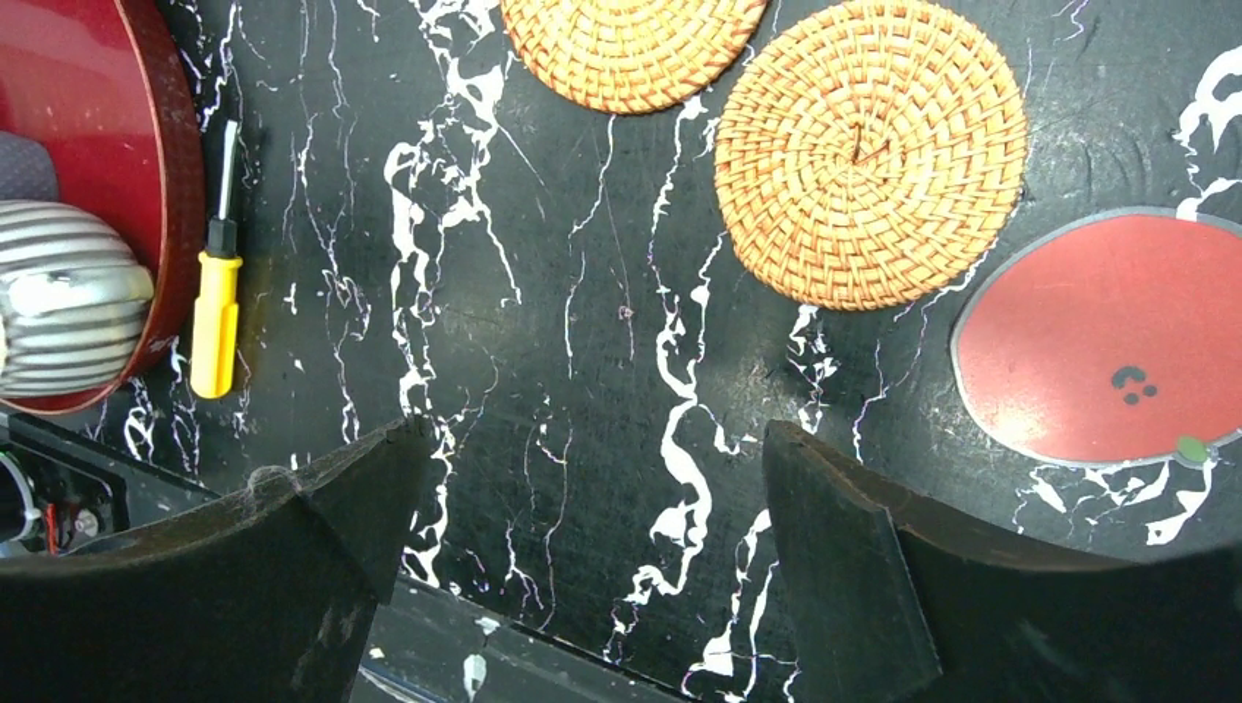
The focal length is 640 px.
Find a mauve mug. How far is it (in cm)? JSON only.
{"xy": [75, 284], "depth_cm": 28.3}
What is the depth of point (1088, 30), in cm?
18.4
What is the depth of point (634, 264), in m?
0.251
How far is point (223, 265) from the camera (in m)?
0.318
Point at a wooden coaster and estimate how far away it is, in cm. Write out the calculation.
Position in the image: (873, 132)
Edges: (716, 155), (1024, 155)
Size in pixels = 1024 - 716 = 308 px
True size ≈ 9.6 cm
Distance = focal length × true size / size in pixels = 640 × 9.6 / 308 = 19.9 cm
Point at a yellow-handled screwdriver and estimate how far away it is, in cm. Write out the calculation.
Position in the image: (213, 344)
Edges: (209, 398), (230, 120)
Size in pixels = √((230 - 209)² + (398 - 120)²) = 279 px
True size ≈ 14.6 cm
Distance = focal length × true size / size in pixels = 640 × 14.6 / 279 = 33.5 cm
